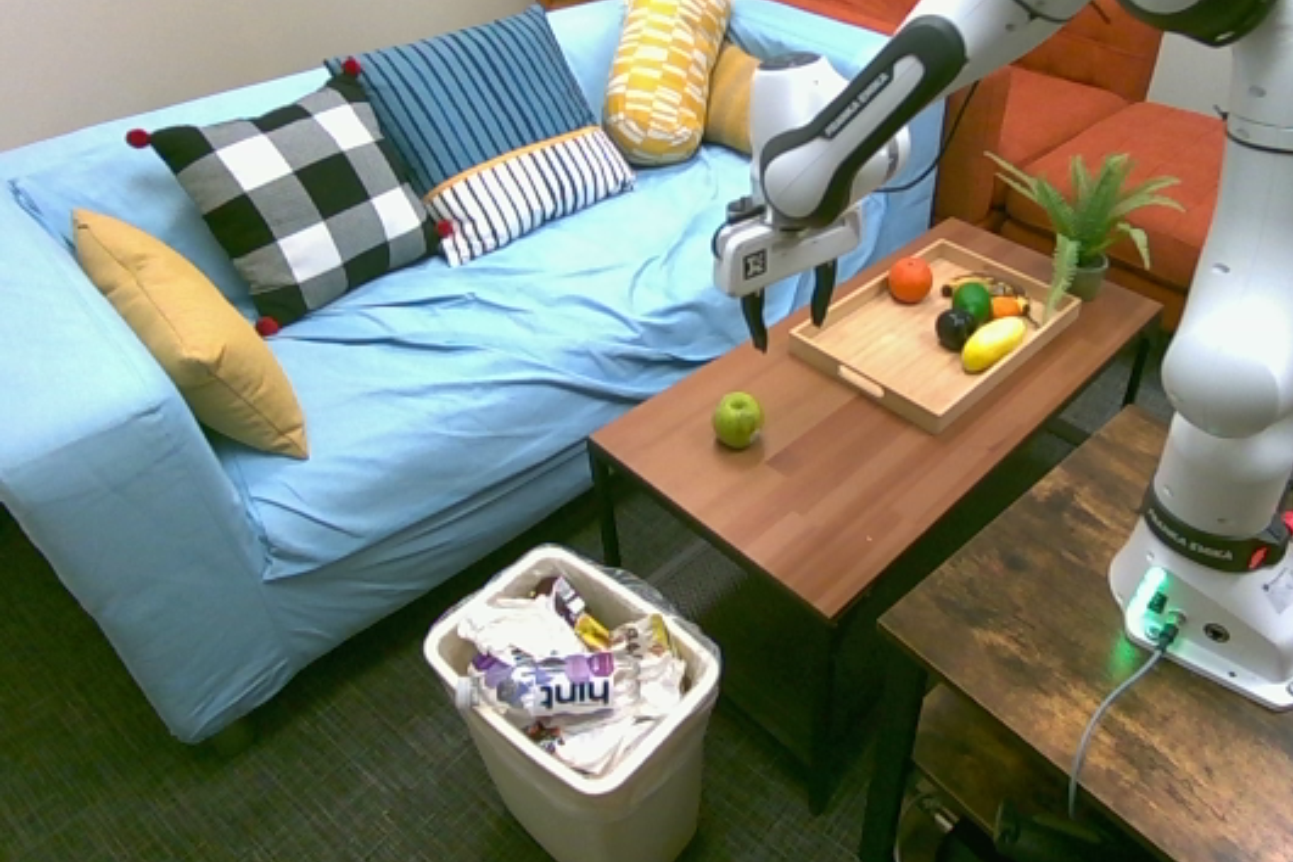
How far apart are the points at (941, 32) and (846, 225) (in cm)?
37.4
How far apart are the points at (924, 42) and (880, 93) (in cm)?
5.9
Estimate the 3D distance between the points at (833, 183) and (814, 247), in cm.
23.8
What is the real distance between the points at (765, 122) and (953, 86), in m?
0.24
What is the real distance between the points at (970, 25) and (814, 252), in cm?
39.3
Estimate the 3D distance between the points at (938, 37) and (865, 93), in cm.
8.1
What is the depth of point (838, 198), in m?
0.92
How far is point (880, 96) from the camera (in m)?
0.85
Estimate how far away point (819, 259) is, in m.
1.16
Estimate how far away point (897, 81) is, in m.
0.84
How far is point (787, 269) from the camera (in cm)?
113.2
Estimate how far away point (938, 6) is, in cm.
81.6
